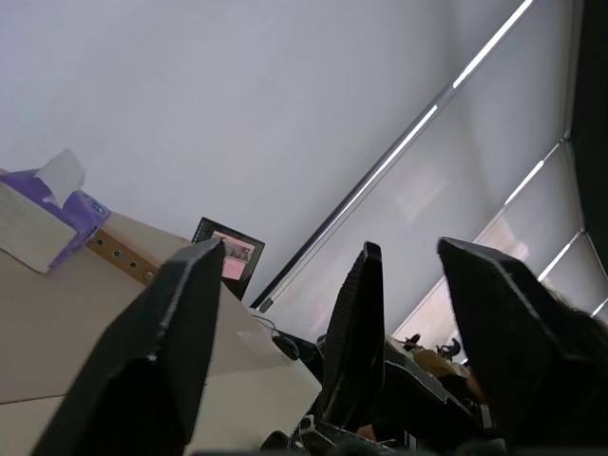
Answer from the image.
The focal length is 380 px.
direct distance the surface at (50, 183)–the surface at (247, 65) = 0.622 metres
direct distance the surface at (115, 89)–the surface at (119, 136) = 0.088 metres
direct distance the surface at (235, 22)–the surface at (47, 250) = 0.657 metres
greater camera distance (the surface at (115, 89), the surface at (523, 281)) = the surface at (115, 89)
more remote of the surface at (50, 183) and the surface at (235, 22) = the surface at (235, 22)
